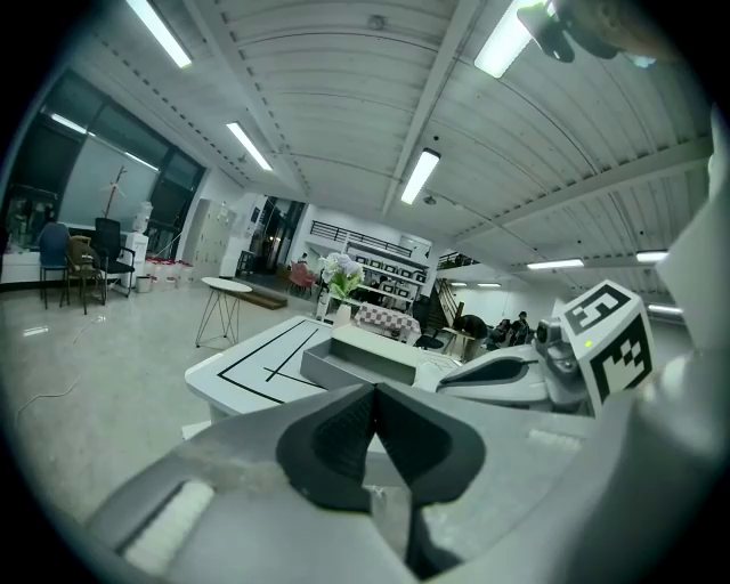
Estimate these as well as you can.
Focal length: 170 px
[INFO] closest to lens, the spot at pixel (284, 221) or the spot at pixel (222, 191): the spot at pixel (222, 191)
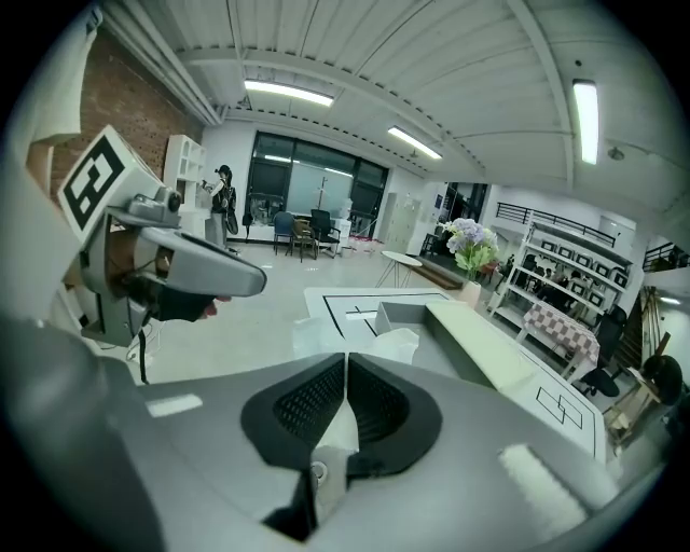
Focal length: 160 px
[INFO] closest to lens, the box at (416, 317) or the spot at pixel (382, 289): the box at (416, 317)
